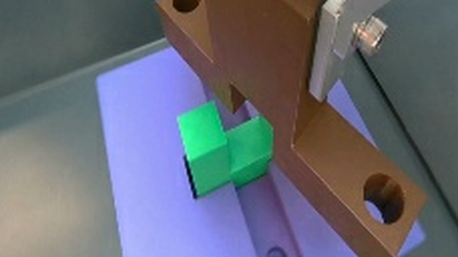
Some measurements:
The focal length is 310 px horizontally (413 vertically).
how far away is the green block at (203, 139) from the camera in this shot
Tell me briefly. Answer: The green block at (203, 139) sits 231 millimetres from the camera.
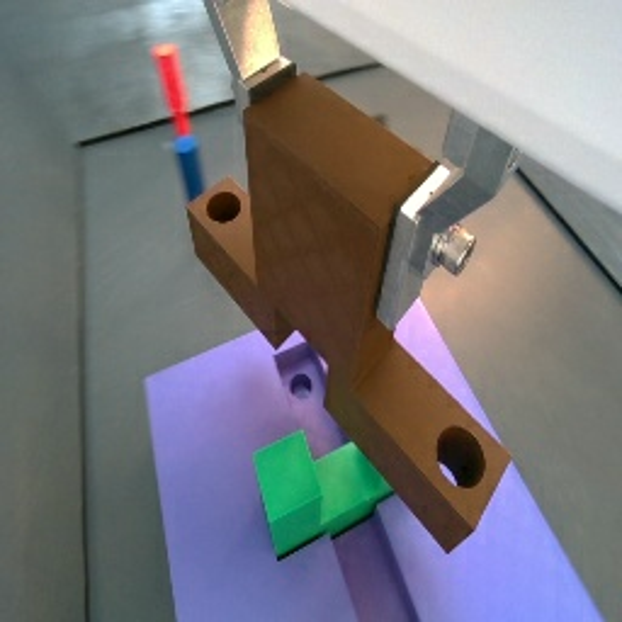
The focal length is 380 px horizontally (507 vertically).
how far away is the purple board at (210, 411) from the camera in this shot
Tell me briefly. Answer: The purple board at (210, 411) sits 282 millimetres from the camera.
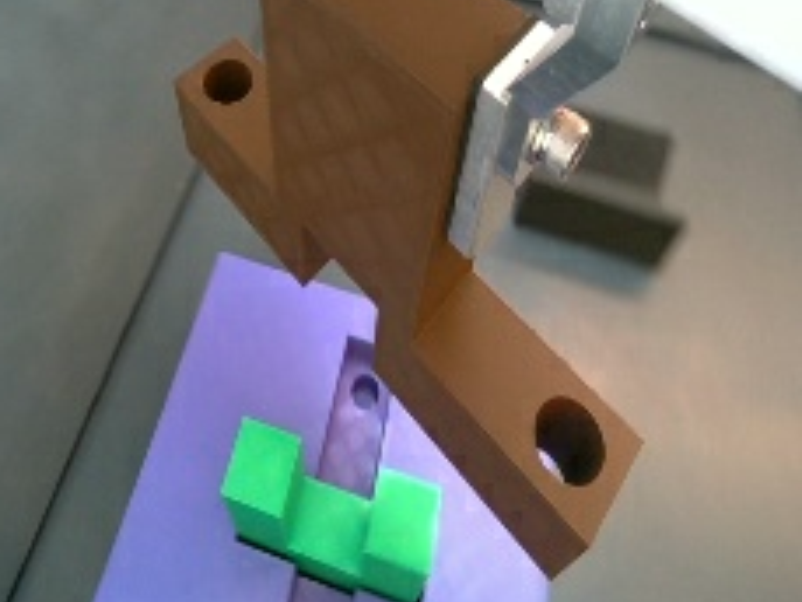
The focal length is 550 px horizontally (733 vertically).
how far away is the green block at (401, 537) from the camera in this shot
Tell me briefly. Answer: The green block at (401, 537) sits 249 millimetres from the camera.
